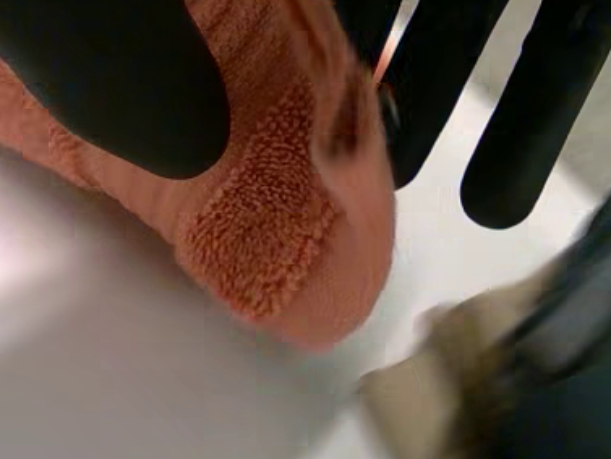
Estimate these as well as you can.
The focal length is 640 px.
(1) How far off is the spot at (91, 213) from whoever took this picture?
a) 6.2 cm b) 11.1 cm c) 3.4 cm d) 20.0 cm
Solution: d
(2) Next: depth of the spot at (423, 312) minus depth of the spot at (232, 388).
a) 5.1 cm b) 8.5 cm
Solution: b
(3) Could you estimate how far the spot at (386, 406) is from the camera?
a) 9.7 cm b) 42.1 cm c) 20.2 cm d) 87.5 cm
Solution: c
(4) What's the range from the camera to the spot at (585, 419)?
a) 13.9 cm b) 7.6 cm c) 25.4 cm d) 46.3 cm
Solution: a
(5) If I'm looking through this camera, how far away is the spot at (26, 318)?
a) 7.6 cm b) 16.3 cm c) 11.1 cm
Solution: b
(6) I'd like the distance from the camera to the spot at (459, 450).
a) 8.8 cm b) 19.1 cm
Solution: b
(7) Please estimate how far the spot at (26, 318) lies from the spot at (91, 213).
a) 2.4 cm b) 1.3 cm c) 8.7 cm d) 4.6 cm
Solution: d
